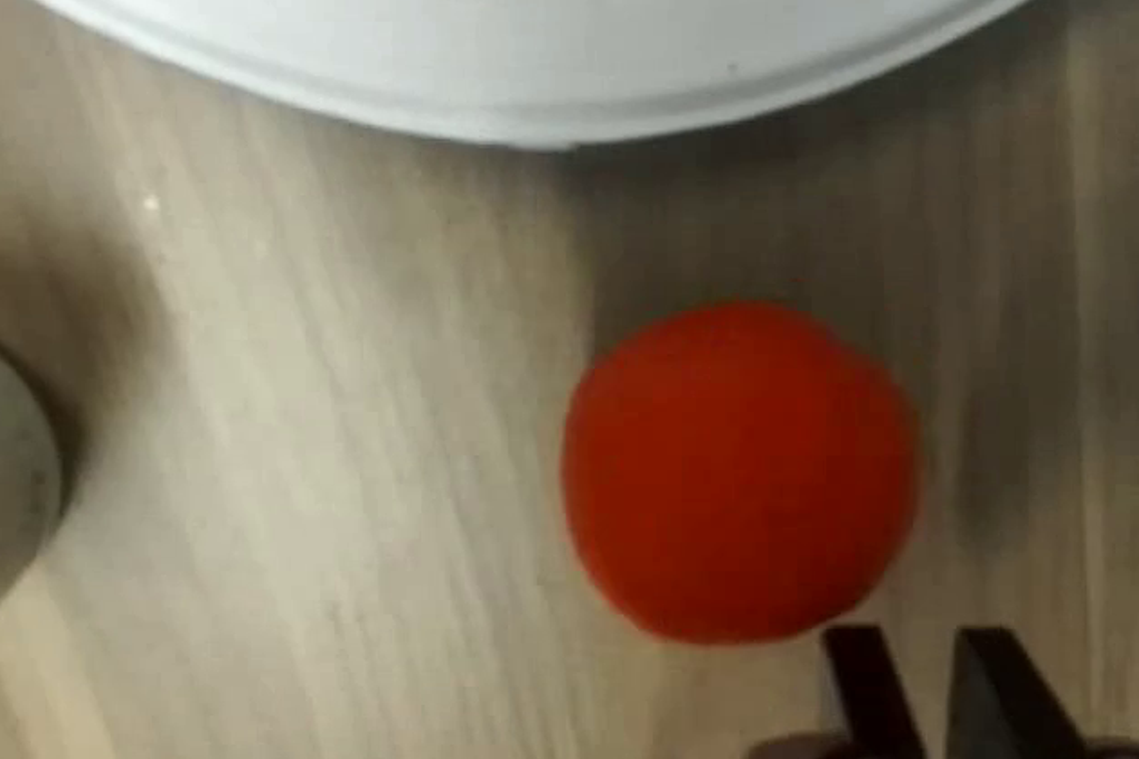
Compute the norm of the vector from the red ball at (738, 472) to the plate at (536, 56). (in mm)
53
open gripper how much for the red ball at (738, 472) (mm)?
41
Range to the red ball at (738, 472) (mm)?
145
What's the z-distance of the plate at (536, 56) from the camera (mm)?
150
